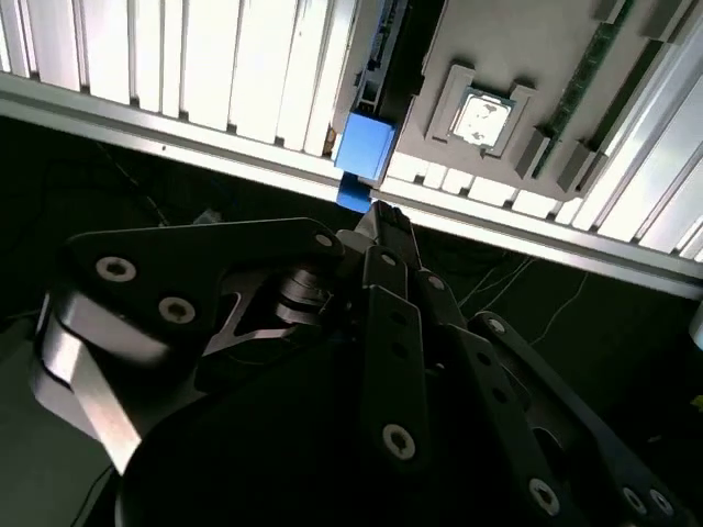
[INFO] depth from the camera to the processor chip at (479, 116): 0.313 m.
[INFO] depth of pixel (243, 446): 0.062 m.
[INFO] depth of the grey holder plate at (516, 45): 0.297 m.
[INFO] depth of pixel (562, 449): 0.095 m.
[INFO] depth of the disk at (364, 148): 0.190 m.
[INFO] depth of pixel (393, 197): 0.376 m.
